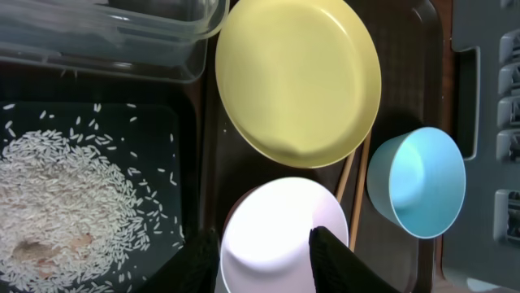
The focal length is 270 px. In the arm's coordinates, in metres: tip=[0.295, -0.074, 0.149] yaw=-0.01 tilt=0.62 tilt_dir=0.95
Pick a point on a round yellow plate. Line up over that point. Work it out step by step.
Round yellow plate: pixel (298, 73)
Where the gripper would land: (196, 190)
Offset right in the image: about 0.104 m
Offset up in the image: about 0.118 m
Image right, in the arm's axes = (cos(yaw), sin(yaw)) = (cos(-0.01), sin(-0.01)) = (1.000, -0.010)
Image up, in the arm's axes = (-sin(yaw), cos(yaw)) = (0.010, 1.000)
Move = offset right * image right + offset up * image up = 0.104 * (1.000, -0.010) + 0.118 * (0.010, 1.000) = (0.105, 0.117) m
Target = tip + move = (0.295, -0.074) + (0.105, 0.117) = (0.400, 0.043) m
Length of the move = sqrt(0.105^2 + 0.117^2) = 0.157 m
Lined up before moving (within 0.02 m)? 0.157 >= 0.02, so no
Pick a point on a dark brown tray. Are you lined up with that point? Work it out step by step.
Dark brown tray: pixel (401, 21)
Where the gripper would land: (196, 190)
Offset right in the image: about 0.254 m
Offset up in the image: about 0.206 m
Image right, in the arm's axes = (cos(yaw), sin(yaw)) = (cos(-0.01), sin(-0.01)) = (1.000, -0.010)
Image up, in the arm's axes = (-sin(yaw), cos(yaw)) = (0.010, 1.000)
Move = offset right * image right + offset up * image up = 0.254 * (1.000, -0.010) + 0.206 * (0.010, 1.000) = (0.256, 0.203) m
Target = tip + move = (0.295, -0.074) + (0.256, 0.203) = (0.551, 0.129) m
Length of the move = sqrt(0.256^2 + 0.203^2) = 0.327 m
Lined up (within 0.02 m)? 0.327 >= 0.02, so no
